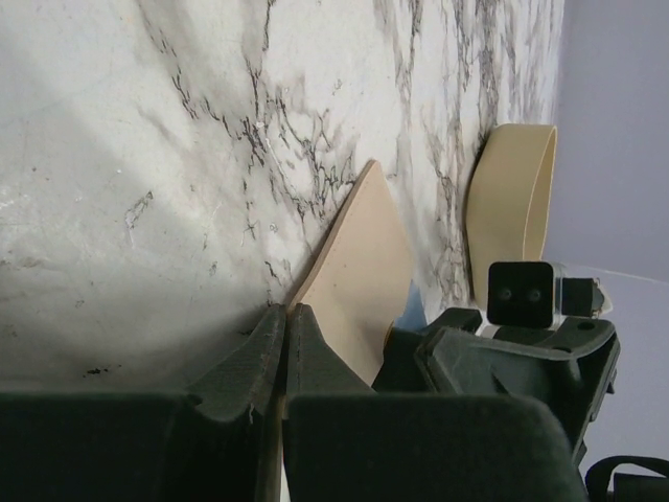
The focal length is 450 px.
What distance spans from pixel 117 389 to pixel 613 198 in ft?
2.808

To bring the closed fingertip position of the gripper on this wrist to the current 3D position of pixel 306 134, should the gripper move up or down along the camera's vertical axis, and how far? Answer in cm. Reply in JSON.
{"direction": "up", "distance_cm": 5.8}

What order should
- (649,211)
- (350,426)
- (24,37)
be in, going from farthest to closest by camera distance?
1. (649,211)
2. (24,37)
3. (350,426)

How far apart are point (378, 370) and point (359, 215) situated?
7.4 cm

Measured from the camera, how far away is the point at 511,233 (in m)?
0.318

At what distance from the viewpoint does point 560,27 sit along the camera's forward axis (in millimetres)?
555

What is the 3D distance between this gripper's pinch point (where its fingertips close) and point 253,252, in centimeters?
2.6

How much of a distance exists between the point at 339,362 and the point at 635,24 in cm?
65.7

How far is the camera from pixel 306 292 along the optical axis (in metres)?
0.154

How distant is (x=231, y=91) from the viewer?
0.113m

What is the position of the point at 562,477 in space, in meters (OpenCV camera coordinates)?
(0.016, 0.015, 0.031)

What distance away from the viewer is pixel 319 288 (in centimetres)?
16.0

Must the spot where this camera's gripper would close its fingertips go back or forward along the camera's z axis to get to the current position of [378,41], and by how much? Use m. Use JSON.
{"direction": "forward", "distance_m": 0.025}

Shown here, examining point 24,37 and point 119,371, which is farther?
point 119,371

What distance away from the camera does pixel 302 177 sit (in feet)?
0.485

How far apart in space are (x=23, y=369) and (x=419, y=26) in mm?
197

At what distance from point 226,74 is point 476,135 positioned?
0.250 meters

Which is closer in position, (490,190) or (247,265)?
(247,265)

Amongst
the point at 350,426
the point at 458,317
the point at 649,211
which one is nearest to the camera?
the point at 350,426

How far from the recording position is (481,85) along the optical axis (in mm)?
307

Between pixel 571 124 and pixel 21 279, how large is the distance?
2.550ft

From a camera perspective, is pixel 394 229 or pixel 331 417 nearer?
pixel 331 417

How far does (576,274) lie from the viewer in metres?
0.939

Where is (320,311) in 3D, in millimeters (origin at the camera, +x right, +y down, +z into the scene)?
(-5, 22, 162)

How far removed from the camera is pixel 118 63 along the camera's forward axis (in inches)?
3.36

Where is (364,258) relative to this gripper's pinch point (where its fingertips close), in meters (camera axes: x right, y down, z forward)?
(0.027, -0.017, 0.040)

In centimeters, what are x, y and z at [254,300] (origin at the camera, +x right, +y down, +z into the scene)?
(-2.5, 1.5, 13.9)
